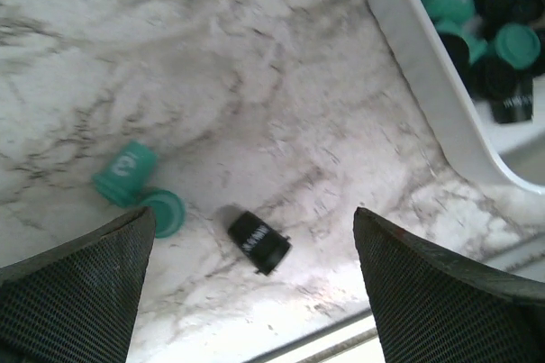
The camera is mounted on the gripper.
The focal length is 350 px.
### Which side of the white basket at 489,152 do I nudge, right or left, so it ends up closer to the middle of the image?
Right.

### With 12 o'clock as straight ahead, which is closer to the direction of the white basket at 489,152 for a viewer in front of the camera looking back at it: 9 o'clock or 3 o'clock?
9 o'clock.

